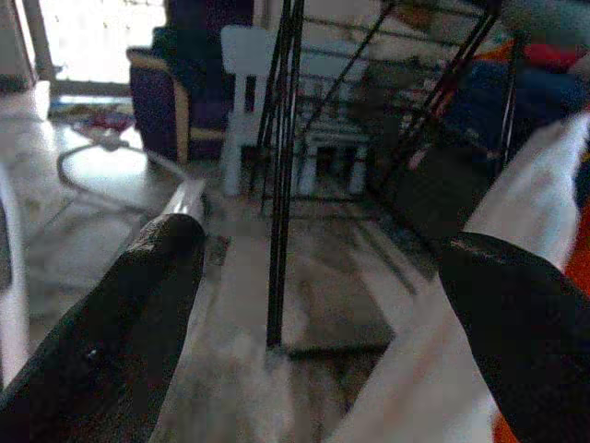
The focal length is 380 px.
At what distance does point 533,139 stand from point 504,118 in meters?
0.647

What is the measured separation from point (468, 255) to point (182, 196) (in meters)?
1.132

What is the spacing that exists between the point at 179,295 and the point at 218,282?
1051mm

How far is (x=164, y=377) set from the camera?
78 mm

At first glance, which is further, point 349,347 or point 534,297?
point 349,347

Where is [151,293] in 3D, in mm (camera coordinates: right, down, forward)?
(-26, 13, 67)

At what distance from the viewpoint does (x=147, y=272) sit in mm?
70

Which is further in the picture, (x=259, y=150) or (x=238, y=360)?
(x=259, y=150)

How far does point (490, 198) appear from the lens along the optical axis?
0.344m

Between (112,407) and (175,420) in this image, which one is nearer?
(112,407)

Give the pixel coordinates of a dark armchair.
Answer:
[190,91]

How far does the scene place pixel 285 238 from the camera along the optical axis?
0.842 metres

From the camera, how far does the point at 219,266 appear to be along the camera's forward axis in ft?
3.809

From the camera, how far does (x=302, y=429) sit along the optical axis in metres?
0.799

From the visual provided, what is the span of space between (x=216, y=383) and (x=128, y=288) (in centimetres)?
87.6

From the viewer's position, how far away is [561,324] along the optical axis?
0.204 ft

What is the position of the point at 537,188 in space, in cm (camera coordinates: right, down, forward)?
(19.0, -2.5, 29.2)

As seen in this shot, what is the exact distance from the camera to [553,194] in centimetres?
27.7
